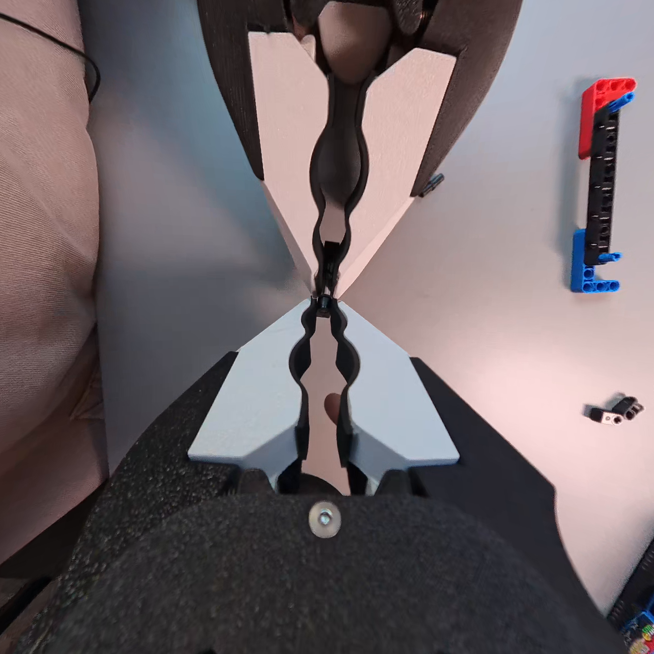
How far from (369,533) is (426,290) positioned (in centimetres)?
15.2

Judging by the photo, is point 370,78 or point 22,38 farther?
point 22,38

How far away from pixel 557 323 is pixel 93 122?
31.2 cm

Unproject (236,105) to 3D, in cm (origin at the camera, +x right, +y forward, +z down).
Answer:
(-3.1, 9.3, -7.5)

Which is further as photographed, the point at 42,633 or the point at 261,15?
the point at 261,15

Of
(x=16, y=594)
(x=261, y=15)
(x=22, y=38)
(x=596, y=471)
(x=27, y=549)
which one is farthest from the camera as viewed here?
(x=16, y=594)

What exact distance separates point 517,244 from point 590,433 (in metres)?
0.138

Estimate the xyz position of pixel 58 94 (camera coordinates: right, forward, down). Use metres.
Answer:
(-0.130, 0.133, -0.113)

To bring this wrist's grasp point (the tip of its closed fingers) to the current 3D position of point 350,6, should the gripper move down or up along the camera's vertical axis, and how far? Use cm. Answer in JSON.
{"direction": "up", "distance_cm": 9.2}

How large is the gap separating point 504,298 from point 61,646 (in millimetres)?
214

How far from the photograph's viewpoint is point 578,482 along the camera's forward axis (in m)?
0.190

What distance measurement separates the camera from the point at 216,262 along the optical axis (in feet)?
0.567

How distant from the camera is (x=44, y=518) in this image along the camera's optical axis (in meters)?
0.172

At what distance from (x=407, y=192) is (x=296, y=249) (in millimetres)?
53

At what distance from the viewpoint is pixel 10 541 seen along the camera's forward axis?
0.158 m

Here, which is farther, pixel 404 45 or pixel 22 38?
pixel 22 38

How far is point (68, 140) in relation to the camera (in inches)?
5.48

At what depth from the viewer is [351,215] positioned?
4.49 inches

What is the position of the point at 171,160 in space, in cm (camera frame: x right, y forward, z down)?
(-9.4, 16.6, -10.0)

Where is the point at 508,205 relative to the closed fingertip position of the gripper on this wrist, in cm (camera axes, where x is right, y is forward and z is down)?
(11.2, 1.7, -6.1)

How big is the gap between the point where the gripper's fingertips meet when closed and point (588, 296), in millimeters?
170

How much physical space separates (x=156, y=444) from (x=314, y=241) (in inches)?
3.78

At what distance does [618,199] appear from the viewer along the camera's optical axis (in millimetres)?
169

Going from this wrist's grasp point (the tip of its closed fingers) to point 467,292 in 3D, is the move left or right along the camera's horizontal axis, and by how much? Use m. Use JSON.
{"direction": "right", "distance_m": 0.090}

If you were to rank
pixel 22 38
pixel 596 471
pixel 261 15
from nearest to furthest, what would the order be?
1. pixel 261 15
2. pixel 22 38
3. pixel 596 471

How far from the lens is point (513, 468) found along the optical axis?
2.43 inches

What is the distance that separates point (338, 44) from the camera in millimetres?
101
